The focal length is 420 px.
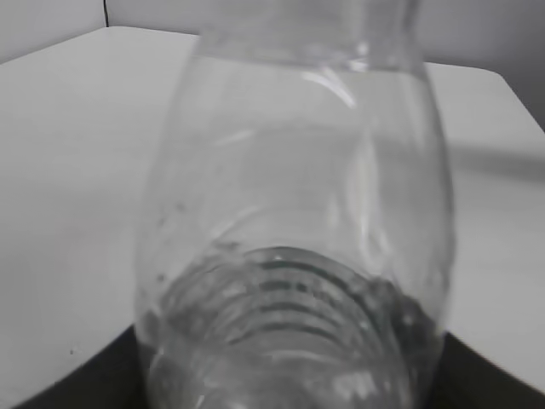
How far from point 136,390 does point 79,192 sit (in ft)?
0.696

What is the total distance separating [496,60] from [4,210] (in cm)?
53.2

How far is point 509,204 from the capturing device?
276 mm

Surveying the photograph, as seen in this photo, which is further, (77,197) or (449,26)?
(449,26)

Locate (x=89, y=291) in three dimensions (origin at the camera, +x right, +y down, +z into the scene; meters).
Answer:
(-0.085, 0.046, 0.193)

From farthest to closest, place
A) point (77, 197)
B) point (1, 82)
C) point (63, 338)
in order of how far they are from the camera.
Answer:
point (1, 82)
point (77, 197)
point (63, 338)

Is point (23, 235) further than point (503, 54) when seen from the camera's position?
No

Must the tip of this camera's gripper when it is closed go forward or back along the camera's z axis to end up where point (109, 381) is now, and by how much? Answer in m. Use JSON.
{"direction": "back", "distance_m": 0.047}

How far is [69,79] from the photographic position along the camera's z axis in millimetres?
399

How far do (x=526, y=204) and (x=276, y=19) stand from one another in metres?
0.337

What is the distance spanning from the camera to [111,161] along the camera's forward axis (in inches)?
11.45

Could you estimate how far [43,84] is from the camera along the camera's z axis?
380 millimetres

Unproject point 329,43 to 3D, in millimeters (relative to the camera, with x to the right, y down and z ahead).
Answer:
(61, -167, 472)

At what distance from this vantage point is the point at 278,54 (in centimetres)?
44.8

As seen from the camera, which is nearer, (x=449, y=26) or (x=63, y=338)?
(x=63, y=338)

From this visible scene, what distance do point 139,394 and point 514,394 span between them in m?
0.062

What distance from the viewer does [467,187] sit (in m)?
0.283

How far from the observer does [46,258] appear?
0.683 ft

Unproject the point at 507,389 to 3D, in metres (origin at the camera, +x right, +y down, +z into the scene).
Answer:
(0.039, 0.033, 0.071)

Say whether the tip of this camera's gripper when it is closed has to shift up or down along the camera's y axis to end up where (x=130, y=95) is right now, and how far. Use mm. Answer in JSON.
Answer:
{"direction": "up", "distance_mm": 122}

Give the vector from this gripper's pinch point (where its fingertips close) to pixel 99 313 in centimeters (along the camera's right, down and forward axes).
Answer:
(-7.9, 2.0, 6.4)

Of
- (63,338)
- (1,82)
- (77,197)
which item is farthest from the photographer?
(1,82)

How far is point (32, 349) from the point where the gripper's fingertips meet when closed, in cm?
11.1

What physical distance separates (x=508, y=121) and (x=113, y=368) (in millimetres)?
419

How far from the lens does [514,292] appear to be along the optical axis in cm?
20.7

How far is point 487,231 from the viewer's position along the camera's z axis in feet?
0.807

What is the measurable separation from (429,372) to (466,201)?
0.217 m
